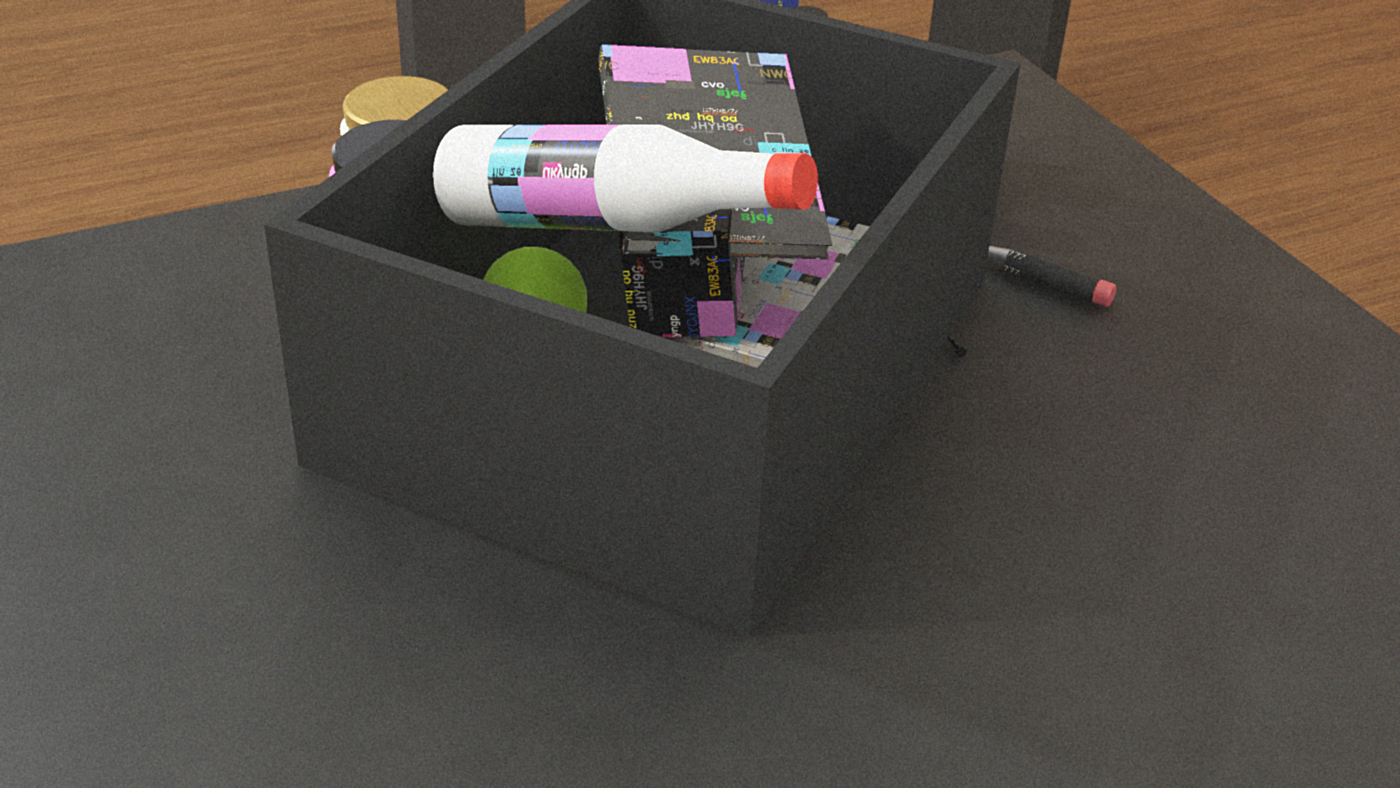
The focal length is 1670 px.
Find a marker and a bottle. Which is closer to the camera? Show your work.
Marker: pixel (1053, 275), depth ≈ 117.9 cm
Bottle: pixel (606, 177), depth ≈ 92.1 cm
Depths: 92.1 < 117.9
Closer: bottle
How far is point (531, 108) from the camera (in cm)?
111.1
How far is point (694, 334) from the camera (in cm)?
100.2
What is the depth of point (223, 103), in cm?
288.2
